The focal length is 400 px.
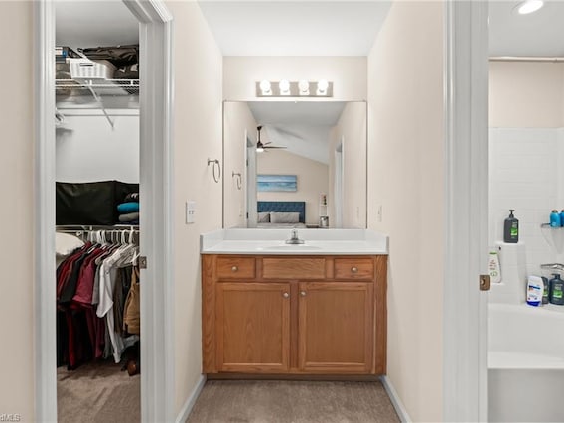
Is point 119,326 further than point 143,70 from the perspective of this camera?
Yes

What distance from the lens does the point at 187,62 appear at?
2217mm

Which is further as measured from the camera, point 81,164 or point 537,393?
point 81,164

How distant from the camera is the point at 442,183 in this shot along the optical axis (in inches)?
60.6

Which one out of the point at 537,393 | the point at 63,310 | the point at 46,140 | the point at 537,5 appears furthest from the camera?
the point at 63,310

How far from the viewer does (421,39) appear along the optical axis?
6.03 ft

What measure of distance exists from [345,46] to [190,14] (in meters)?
1.24

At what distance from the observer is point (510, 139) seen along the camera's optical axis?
283 cm

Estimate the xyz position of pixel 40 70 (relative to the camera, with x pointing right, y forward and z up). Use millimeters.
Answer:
(-576, 975, 337)

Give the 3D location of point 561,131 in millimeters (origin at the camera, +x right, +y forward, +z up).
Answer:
(1977, 2773, 565)

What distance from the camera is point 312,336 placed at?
2.59 m

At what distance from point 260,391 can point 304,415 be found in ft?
1.30

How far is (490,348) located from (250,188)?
2.09m

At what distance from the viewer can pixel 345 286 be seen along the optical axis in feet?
8.47

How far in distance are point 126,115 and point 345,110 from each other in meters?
1.76

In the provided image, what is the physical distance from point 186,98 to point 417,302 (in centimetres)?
160

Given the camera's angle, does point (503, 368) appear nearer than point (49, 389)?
No

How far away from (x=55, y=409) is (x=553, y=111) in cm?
330

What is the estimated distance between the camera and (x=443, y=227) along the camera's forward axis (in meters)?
1.52

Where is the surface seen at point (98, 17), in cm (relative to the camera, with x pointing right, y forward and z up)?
(-116, 258, 123)

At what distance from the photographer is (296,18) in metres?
2.62

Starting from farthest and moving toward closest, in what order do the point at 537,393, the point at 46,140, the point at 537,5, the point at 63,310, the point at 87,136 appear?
the point at 87,136 → the point at 63,310 → the point at 537,5 → the point at 537,393 → the point at 46,140

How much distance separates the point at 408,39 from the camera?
2069mm
